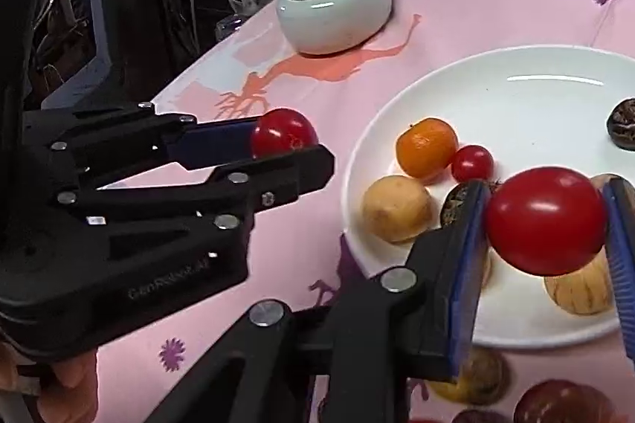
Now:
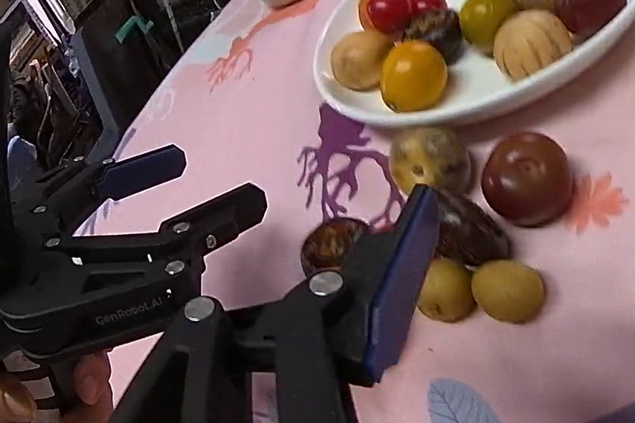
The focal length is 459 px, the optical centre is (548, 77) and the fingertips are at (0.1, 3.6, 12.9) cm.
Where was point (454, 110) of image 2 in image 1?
[500, 337]
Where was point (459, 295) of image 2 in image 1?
out of view
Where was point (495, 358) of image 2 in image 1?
out of view
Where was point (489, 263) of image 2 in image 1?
out of view
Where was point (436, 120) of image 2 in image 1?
[481, 344]
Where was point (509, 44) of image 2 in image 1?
[565, 284]
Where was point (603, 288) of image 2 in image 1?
out of view
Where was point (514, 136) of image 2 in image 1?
[552, 383]
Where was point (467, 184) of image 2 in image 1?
[496, 395]
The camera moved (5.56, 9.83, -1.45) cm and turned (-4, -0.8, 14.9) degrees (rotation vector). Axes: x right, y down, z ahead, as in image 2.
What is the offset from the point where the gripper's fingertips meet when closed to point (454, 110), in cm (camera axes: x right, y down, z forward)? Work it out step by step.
Match in image 1: (500, 337)
Lens distortion: too large to triangulate
Estimated depth ~ 21.5 cm
Right of the camera = (x - centre x) * depth / focal length = (454 - 548) * 21.5 / 459 = -4.4 cm
Down from the camera = (y - centre y) * depth / focal length = (110 - 77) * 21.5 / 459 = 1.5 cm
Offset = (right, down, depth) - fingertips = (-4.4, 1.5, 21.5) - (0.1, 3.6, 12.9) = (-4.5, -2.1, 8.6) cm
Between the fingers? no
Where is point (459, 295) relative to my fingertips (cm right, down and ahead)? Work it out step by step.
Match in image 1: out of view, so can't triangulate
Estimated depth ~ 16.5 cm
Right of the camera ~ -3.6 cm
Down from the camera ~ 8.7 cm
Offset = (right, down, depth) - fingertips = (-3.6, 8.7, 16.5) - (0.1, 3.6, 12.9) = (-3.7, 5.1, 3.6) cm
Between the fingers? no
